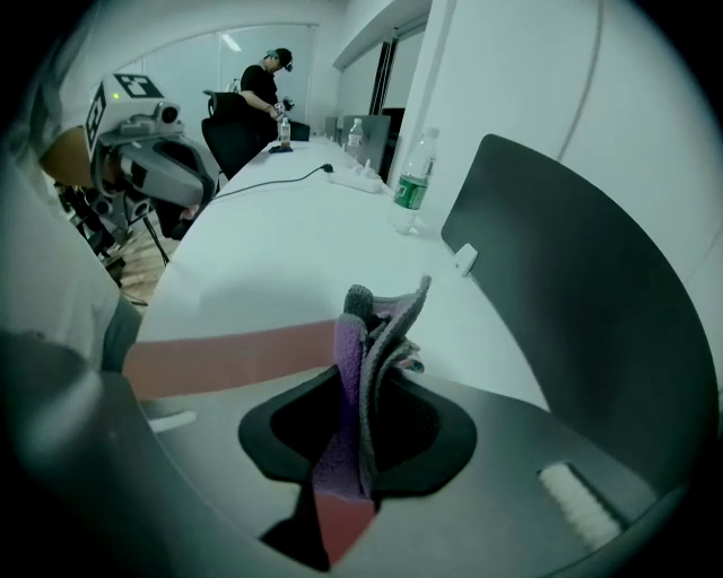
Would you say the point at (x=490, y=221) or the point at (x=452, y=352) is farther from the camera?
Answer:
the point at (x=490, y=221)
In this picture, how far from the camera is the point at (x=473, y=364)?
Answer:
~0.205 m
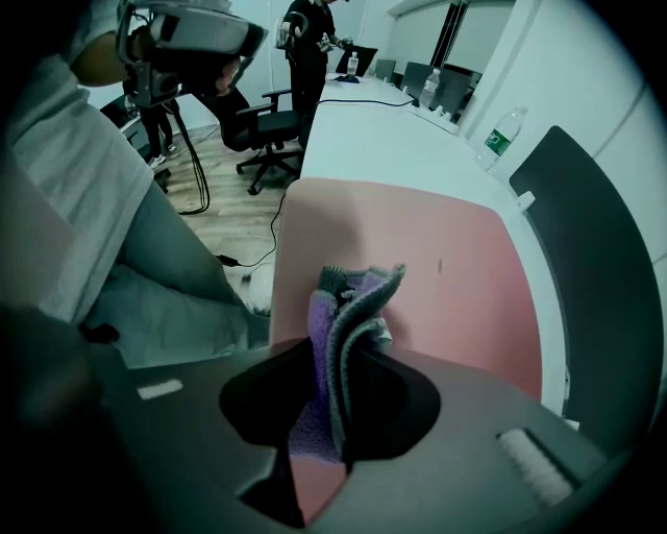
Would you say the point at (x=301, y=315) or the point at (x=413, y=355) is farther from the camera?
Answer:
the point at (x=301, y=315)
In this picture, how far from the camera is the point at (x=423, y=345)?
Answer:
~0.124 m
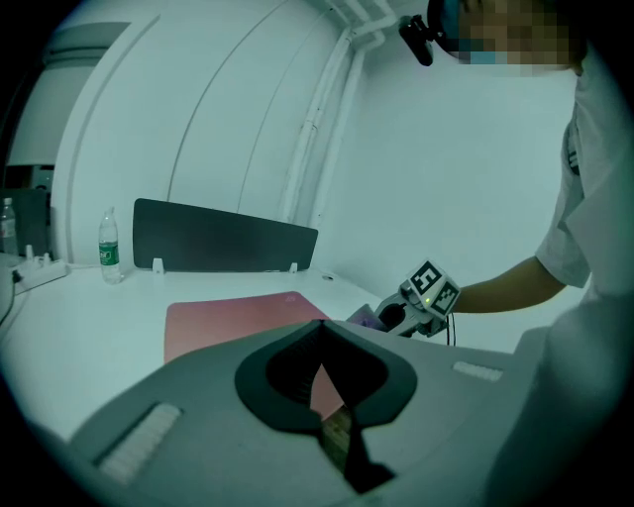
Would you say the point at (x=302, y=216) or the point at (x=213, y=215) is farther from the camera?
Answer:
the point at (x=302, y=216)
In this picture, how far from the camera is the point at (x=455, y=205)?
Answer:
~0.569 m
